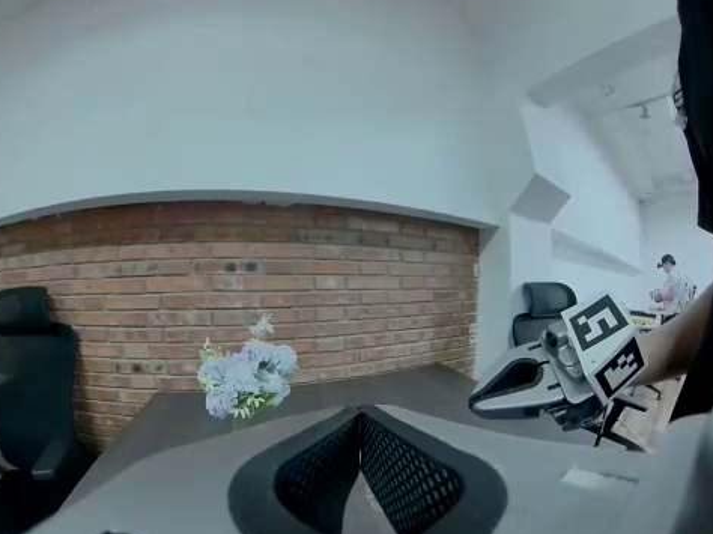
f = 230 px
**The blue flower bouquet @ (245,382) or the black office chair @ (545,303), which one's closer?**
blue flower bouquet

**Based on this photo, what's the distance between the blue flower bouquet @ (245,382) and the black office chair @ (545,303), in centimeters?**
116.0

